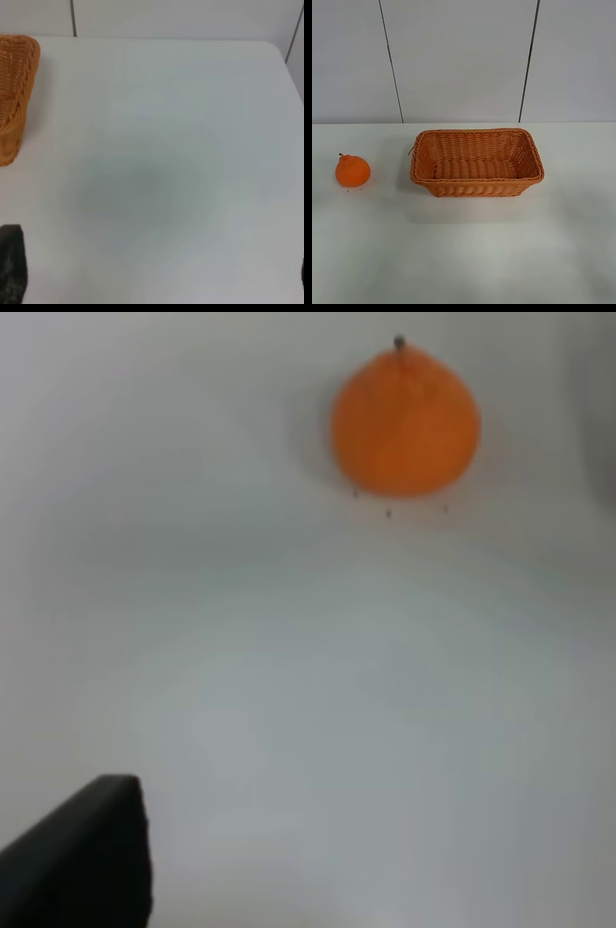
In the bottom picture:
Prompt: Is the orange near (406, 420) less than 9 inches away from the gripper tips or not?
Response: No.

